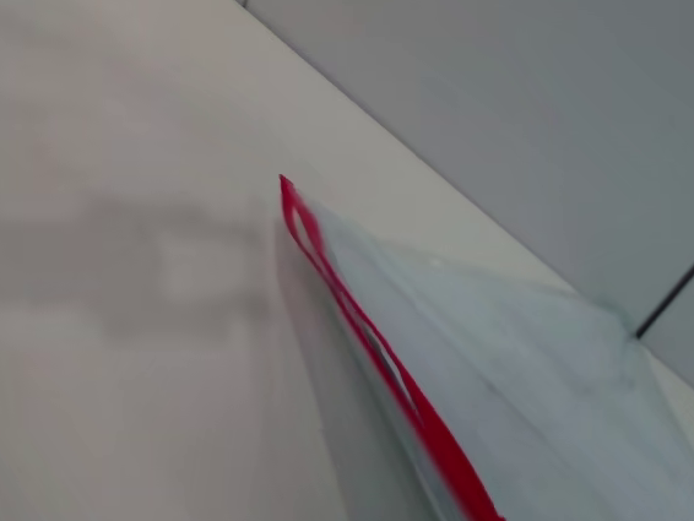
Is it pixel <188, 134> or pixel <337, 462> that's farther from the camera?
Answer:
pixel <188, 134>
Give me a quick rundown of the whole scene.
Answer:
A translucent, pale bag or pouch with a red edge comes in from the lower right over a light, smooth surface. A blurry shadow falls on the surface to the left, and a grey panel fills the upper right with a dark line or gap near the right edge.
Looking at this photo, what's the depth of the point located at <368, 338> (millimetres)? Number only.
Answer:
364
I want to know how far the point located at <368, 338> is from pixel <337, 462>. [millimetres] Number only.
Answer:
77
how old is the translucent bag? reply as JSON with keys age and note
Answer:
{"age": null, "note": "can't tell the bag's age from a photo"}
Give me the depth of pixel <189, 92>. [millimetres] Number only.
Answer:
468
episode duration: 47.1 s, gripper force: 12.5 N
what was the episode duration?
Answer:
47.1 s
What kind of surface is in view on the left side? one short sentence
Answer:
It's a plain, smooth, pale surface with a soft shadow on it.
